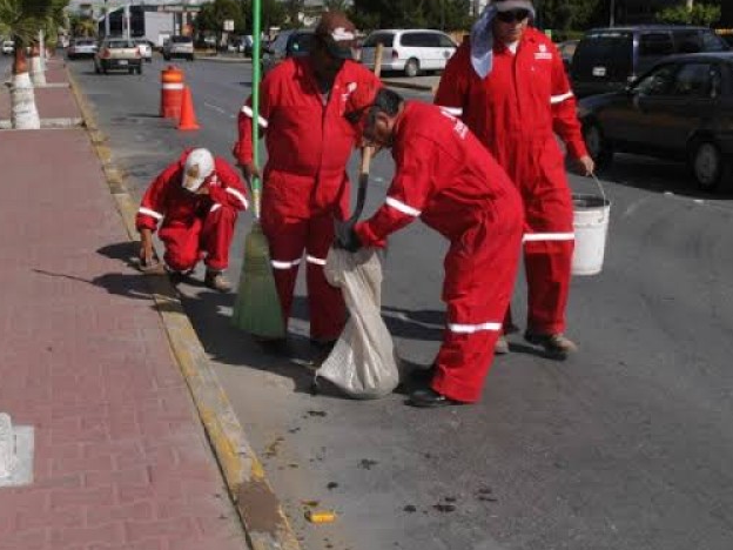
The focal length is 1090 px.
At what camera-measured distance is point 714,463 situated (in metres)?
4.64

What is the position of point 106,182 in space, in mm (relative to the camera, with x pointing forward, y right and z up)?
(12391, -2978, 1055)

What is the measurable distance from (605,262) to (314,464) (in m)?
4.49

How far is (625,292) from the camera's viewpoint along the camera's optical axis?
7594mm

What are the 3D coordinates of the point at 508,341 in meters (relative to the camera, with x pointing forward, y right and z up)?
(6.36, 0.82, -0.39)

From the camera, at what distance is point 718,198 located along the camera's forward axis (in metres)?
11.7

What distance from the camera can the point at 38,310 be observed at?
669cm

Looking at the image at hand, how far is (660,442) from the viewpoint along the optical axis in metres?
4.87

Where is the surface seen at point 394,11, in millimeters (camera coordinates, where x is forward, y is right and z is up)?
(66870, 1700, 16244)

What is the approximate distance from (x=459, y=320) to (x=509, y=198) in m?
0.62

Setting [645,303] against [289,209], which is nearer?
[289,209]

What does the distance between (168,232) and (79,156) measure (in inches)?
316

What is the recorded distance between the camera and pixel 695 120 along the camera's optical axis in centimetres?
1240

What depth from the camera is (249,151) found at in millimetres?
5967

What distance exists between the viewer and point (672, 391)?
18.1 ft

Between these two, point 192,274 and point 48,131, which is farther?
point 48,131

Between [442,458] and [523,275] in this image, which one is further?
[523,275]

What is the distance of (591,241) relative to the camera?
6117mm

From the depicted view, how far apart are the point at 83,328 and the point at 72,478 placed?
222 cm

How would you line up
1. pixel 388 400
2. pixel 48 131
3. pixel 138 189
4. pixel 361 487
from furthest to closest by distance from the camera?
pixel 48 131 → pixel 138 189 → pixel 388 400 → pixel 361 487

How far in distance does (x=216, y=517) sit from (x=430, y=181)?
6.06ft

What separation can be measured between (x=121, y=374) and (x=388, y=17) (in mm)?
63802

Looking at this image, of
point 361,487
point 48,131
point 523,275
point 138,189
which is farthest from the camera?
point 48,131
